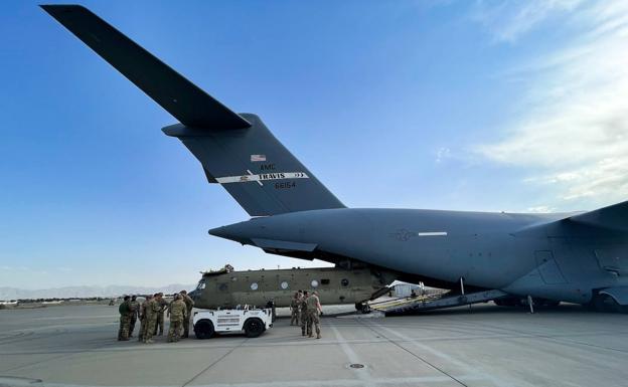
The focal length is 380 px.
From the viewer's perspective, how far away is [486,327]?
10.8 metres

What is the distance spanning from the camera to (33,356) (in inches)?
340

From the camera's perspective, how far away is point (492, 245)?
50.4 feet

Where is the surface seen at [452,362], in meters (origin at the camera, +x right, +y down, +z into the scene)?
(2.33, 2.84, 6.33)

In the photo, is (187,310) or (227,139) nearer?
(187,310)

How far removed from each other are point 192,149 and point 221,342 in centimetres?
871

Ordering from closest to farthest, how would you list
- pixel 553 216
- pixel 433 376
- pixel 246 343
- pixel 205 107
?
pixel 433 376
pixel 246 343
pixel 205 107
pixel 553 216

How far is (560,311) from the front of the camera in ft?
50.1

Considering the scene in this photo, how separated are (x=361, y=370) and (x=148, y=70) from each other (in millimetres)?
10971

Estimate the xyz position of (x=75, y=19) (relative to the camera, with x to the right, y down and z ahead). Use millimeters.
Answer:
(-6859, -5017, 10852)

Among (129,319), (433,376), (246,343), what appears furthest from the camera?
(129,319)

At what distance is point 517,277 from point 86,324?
64.1ft

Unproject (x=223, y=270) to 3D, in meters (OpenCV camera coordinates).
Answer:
(-3.96, 3.41, 16.56)

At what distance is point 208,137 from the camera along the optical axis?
1580cm

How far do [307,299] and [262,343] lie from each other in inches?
68.8

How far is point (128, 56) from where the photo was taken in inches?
464

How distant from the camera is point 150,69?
476 inches

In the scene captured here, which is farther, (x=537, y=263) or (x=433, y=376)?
(x=537, y=263)

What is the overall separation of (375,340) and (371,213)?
286 inches

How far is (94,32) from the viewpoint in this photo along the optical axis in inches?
438

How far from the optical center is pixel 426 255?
15.1m

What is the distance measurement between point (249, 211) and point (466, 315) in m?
9.69

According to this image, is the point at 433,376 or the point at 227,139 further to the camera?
the point at 227,139
